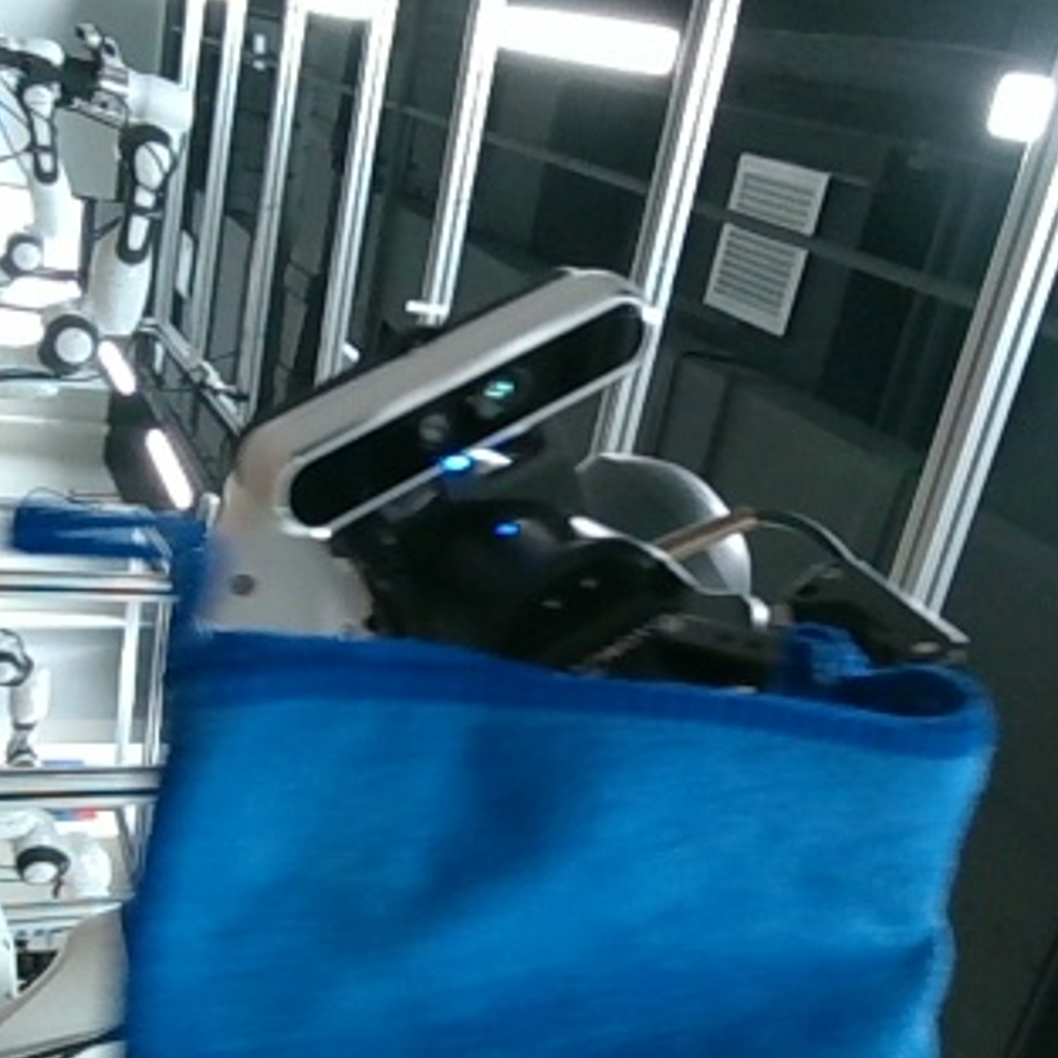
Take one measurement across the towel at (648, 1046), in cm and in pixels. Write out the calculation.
True size ≈ 12.2 cm
Endpoints: (126, 1043), (934, 1048)
Size in the image = √((934 − 126)² + (1048 − 1043)²) = 808 px
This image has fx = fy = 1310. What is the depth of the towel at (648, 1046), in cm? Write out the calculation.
Distance from the camera = focal length × true size ÷ size in the image = 1310 × 12.2 ÷ 808 = 19.8 cm
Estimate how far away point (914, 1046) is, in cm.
20.6
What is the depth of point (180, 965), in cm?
17.7
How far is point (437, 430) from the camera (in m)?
0.34
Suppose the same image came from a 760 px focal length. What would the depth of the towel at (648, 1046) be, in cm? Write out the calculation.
Distance from the camera = focal length × true size ÷ size in the image = 760 × 12.2 ÷ 808 = 11.5 cm
